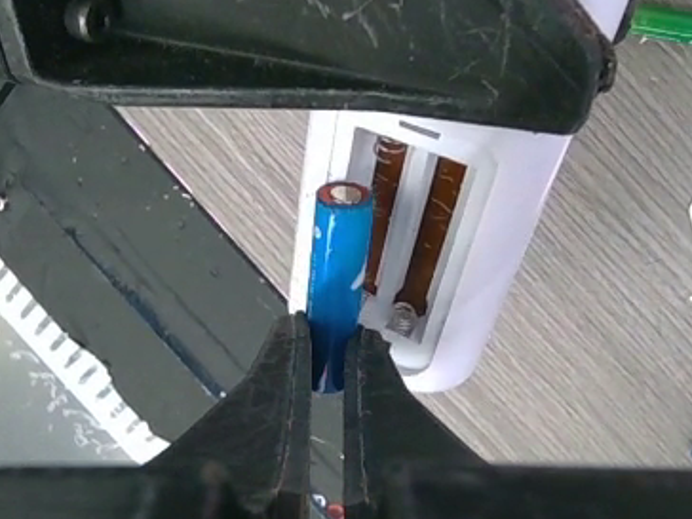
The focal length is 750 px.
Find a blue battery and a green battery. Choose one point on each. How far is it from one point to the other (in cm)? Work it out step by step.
Blue battery: pixel (345, 204), depth: about 12.7 cm
Green battery: pixel (660, 23), depth: about 23.9 cm
Difference in the image plane: about 12.1 cm
Depth difference = 23.9 - 12.7 = 11.2 cm
Straight-line distance = sqrt(difference in the image plane^2 + depth difference^2) = sqrt(12.1^2 + 11.2^2) = 16.5 cm
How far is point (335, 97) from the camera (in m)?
0.104
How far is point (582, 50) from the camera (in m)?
0.092
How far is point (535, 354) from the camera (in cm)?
29.5
